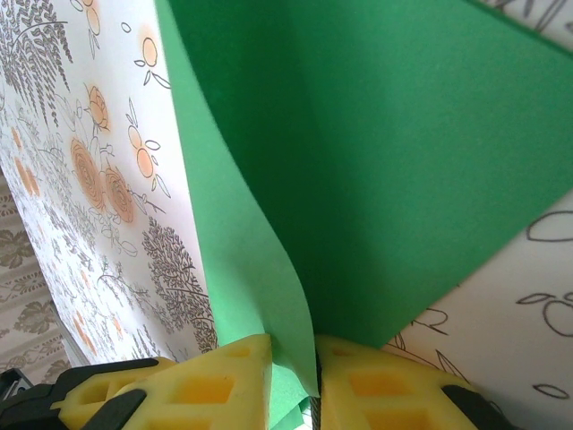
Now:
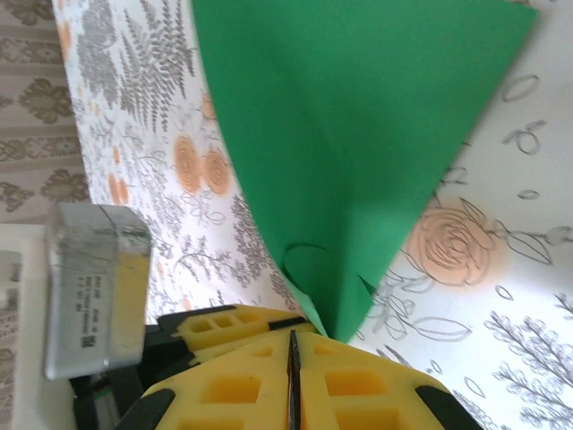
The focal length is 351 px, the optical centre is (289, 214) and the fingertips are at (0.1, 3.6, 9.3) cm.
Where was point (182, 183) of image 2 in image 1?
[86, 195]
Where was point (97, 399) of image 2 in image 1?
out of view
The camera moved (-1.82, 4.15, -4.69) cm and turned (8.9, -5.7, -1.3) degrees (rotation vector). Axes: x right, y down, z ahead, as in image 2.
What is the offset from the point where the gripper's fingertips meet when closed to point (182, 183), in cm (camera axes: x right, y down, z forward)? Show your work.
Same point in image 1: (86, 195)
Lens distortion: small
Corrected for the turn = (86, 195) rotated by (-8.9, 5.7, 1.3) degrees = (130, 245)
Disparity in y = 245 − 183 = 62 px
Pixels from centre = 245 − 214 = 31 px
Depth = (focal length × move down − pixels from centre × move ahead) ÷ disparity = (351 × 4.15 − 31 × (-4.69)) ÷ 62 = (1456.65 − (-145.39)) ÷ 62 = 1602.04 ÷ 62 = 25.8 cm
Right of the camera = (x − centre x) × depth ÷ focal length = (182 − 289) × 25.8 ÷ 351 = -7.9 cm
Down from the camera = (y − centre y) × depth ÷ focal length = (183 − 214) × 25.8 ÷ 351 = -2.3 cm
From the fingertips = (right, down, depth) − fingertips = (-7.9, -2.3, 25.8) − (0.1, 3.6, 9.3) = (-8.0, -5.9, 16.5) cm
Would the fingertips close on that exact spot? no
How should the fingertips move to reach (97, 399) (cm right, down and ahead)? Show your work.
Same point in image 1: out of view, so can't triangulate
Estimated depth ≈ 11.8 cm
Right of the camera ≈ -6.6 cm
Down from the camera ≈ 6.3 cm
From the fingertips = (right, down, depth) − fingertips = (-6.6, 6.3, 11.8) − (0.1, 3.6, 9.3) = (-6.7, 2.7, 2.5) cm
Would the fingertips close on that exact spot? no
